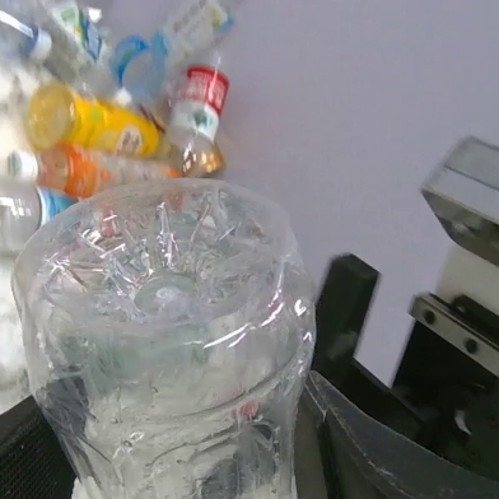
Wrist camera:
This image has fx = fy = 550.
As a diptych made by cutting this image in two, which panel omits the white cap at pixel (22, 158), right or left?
right
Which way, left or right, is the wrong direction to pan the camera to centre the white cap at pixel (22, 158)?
right
